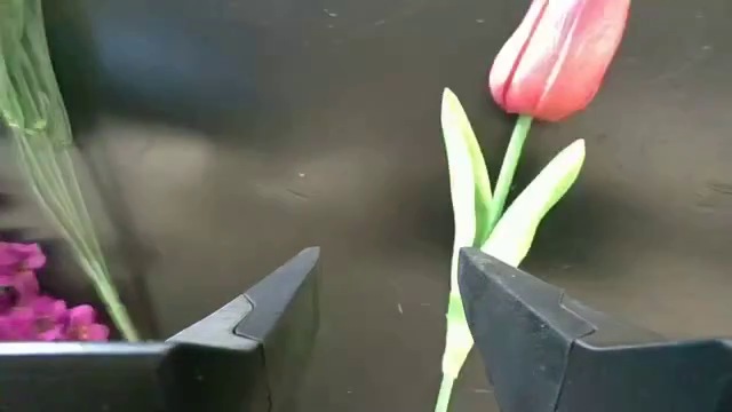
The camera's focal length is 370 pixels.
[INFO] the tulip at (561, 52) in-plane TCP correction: 5.6 cm right, 6.0 cm up
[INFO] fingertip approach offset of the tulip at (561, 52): 3.8 cm
